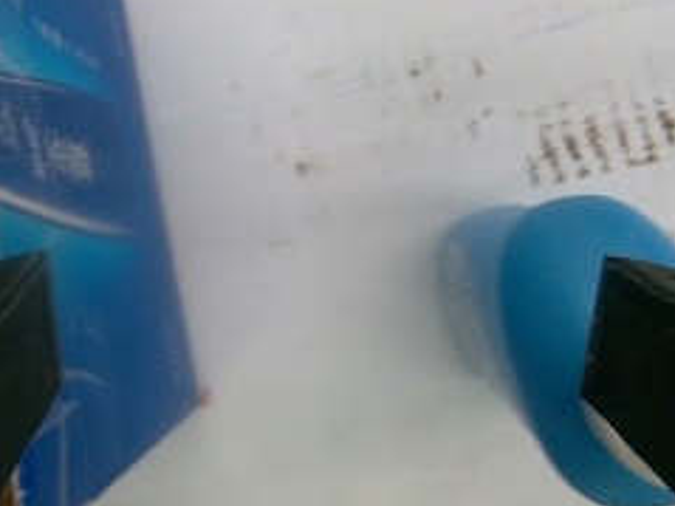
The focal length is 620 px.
Query: depth from camera for the surface at <204, 233>
Report lengths in cm. No need to be exact. Return JSON.
Result: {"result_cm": 33}
Query: depth from camera for the bottle near <563, 334>
Report lengths in cm. No need to be exact. Return JSON.
Result: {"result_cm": 16}
Query: depth from camera for the box near <69, 182>
Report lengths in cm. No need to be exact. Return JSON.
Result: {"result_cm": 22}
Query: depth from camera for the surface at <49, 496>
Report lengths in cm. No need to be exact. Return JSON.
Result: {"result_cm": 18}
Query: depth from camera for the surface at <470, 216>
Report lengths in cm. No need to be exact. Return JSON.
Result: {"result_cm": 32}
Query: depth from camera for the surface at <540, 134>
Report lengths in cm. No need to be exact. Return JSON.
Result: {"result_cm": 32}
Query: So how far away from us is the surface at <521, 227> in this picture (cm)? No need to be exact. Return JSON.
Result: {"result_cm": 18}
Query: How far does the bottle near <563, 334> sit from the box near <69, 182> (cm)? No need to be exact. Return JSON.
Result: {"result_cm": 18}
